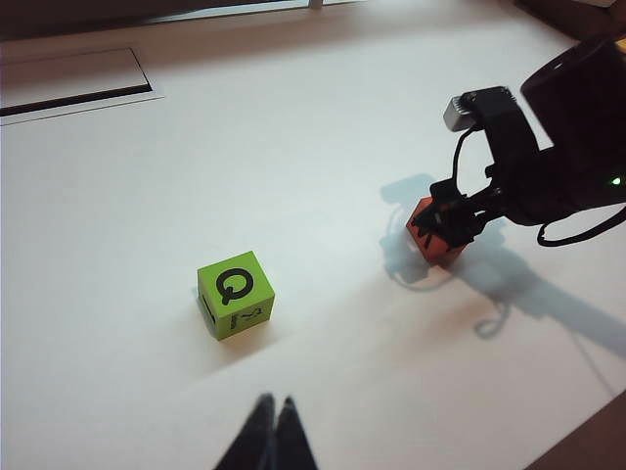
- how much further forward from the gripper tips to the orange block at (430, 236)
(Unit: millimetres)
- 354 mm.
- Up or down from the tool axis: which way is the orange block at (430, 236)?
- Down.
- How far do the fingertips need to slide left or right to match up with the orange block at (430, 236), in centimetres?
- Right 12.3 cm.
